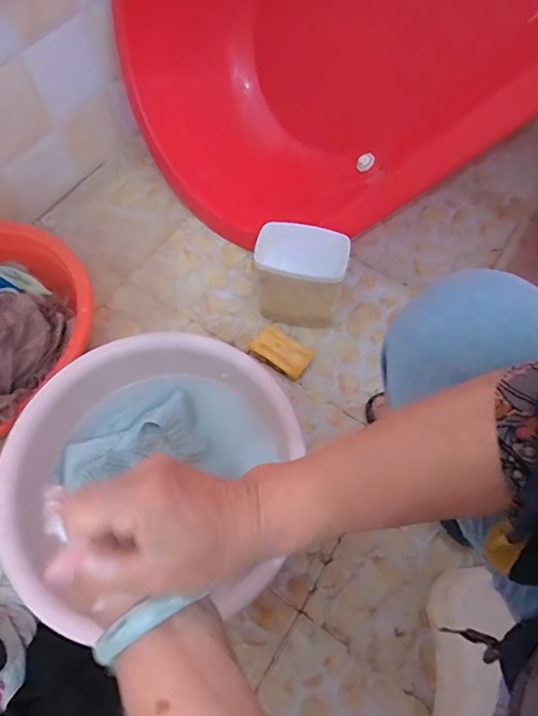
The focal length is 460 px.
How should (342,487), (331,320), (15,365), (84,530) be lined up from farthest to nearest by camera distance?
(331,320) > (15,365) > (342,487) > (84,530)

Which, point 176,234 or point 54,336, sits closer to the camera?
point 54,336

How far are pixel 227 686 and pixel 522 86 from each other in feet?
2.793

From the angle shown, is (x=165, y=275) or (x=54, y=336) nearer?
(x=54, y=336)

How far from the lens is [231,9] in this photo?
33.18 inches

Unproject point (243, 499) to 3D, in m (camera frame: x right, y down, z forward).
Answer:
(-0.016, 0.086, 0.278)

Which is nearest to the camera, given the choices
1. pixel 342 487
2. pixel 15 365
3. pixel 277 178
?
pixel 342 487

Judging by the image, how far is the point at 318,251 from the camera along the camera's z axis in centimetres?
74.7

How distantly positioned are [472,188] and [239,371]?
2.126 feet

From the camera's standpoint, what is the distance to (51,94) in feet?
2.920

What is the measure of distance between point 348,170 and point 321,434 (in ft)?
1.836

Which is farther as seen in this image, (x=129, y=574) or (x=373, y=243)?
(x=373, y=243)

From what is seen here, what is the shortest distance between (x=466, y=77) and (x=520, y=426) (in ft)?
2.352

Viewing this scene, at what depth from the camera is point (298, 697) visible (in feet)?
2.008

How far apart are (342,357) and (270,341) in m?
0.132

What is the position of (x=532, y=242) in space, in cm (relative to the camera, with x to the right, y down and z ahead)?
(54.4, -23.9, 94.8)

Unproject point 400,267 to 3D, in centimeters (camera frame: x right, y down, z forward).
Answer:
(26.4, -18.2, 92.0)

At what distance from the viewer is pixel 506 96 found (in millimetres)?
741

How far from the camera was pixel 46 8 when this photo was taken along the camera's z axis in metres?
0.798

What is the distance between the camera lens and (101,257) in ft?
2.988

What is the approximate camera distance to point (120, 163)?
1013 millimetres

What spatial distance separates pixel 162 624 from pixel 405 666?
50.6cm

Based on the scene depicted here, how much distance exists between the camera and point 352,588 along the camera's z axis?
0.656 m
